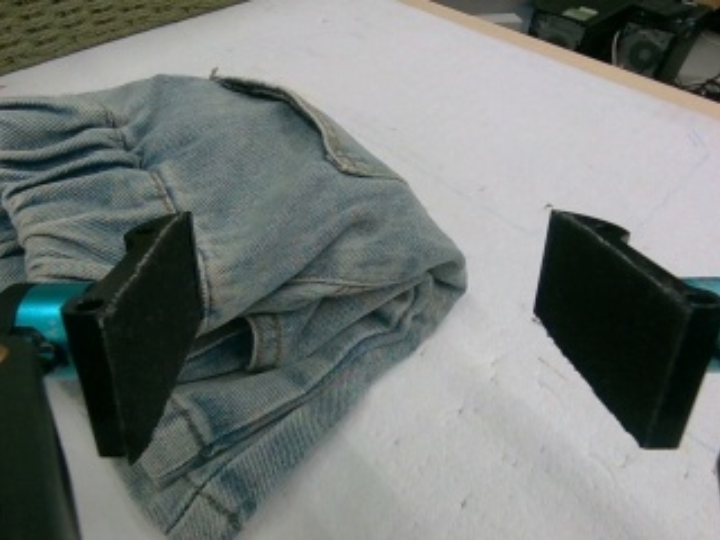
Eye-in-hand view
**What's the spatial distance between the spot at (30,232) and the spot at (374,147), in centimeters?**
~21.1 centimeters.

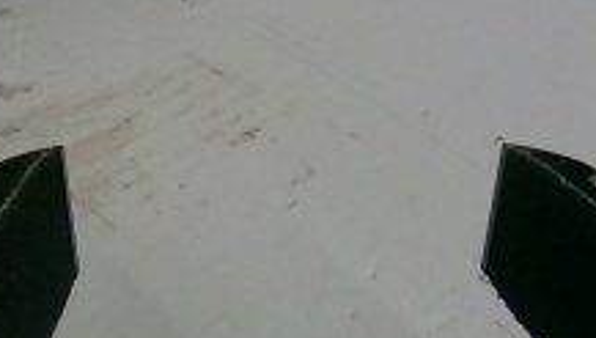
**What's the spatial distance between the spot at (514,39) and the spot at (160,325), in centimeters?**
~25.1 centimeters.

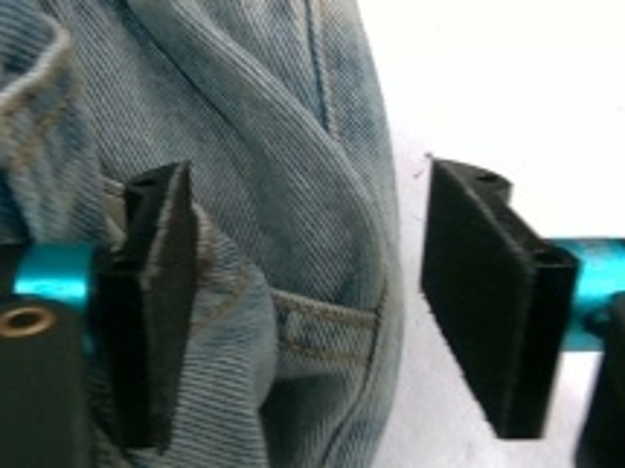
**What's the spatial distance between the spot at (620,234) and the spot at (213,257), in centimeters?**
~13.4 centimeters.

